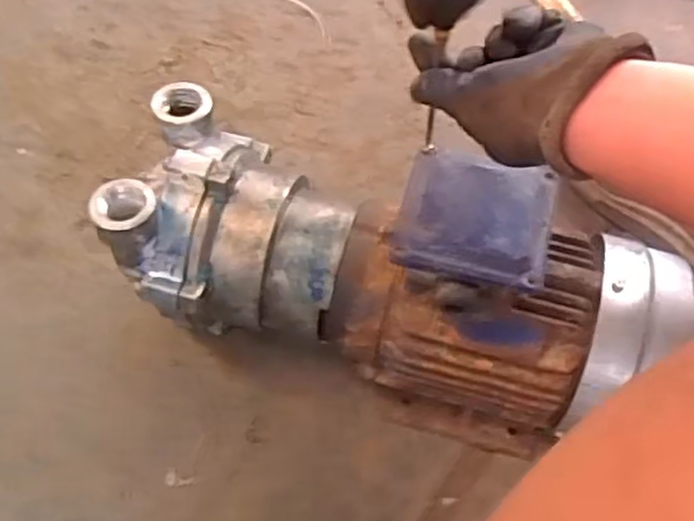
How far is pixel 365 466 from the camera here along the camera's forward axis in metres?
0.65

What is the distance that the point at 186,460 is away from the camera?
2.131 feet

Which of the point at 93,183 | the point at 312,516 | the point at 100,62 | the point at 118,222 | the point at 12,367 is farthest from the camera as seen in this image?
the point at 100,62

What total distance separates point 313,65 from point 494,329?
1.603 ft

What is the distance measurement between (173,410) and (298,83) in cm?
42.7

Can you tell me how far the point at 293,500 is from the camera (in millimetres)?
628

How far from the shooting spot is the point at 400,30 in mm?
967

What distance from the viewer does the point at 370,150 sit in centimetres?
84.8

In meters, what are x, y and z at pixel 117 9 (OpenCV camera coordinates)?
(-0.290, -0.318, 0.950)

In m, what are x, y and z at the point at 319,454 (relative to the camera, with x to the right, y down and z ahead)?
(-0.024, 0.171, 0.654)

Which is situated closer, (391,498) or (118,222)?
(118,222)

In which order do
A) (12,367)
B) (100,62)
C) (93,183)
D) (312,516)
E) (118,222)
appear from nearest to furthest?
1. (118,222)
2. (312,516)
3. (12,367)
4. (93,183)
5. (100,62)

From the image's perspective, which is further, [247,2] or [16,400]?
[247,2]

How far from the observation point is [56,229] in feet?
2.52

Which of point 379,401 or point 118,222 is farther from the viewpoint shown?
point 379,401

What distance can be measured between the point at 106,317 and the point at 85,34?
1.301 ft

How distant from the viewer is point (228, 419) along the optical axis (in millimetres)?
667

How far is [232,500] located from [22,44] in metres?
0.62

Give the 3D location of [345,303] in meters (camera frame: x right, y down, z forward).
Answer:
(-0.001, 0.034, 0.591)

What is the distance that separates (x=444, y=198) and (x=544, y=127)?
0.14 meters

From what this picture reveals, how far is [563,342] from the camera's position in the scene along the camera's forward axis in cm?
55.3

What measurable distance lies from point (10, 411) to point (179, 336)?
0.516 feet

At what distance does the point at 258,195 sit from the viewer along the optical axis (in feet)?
1.96
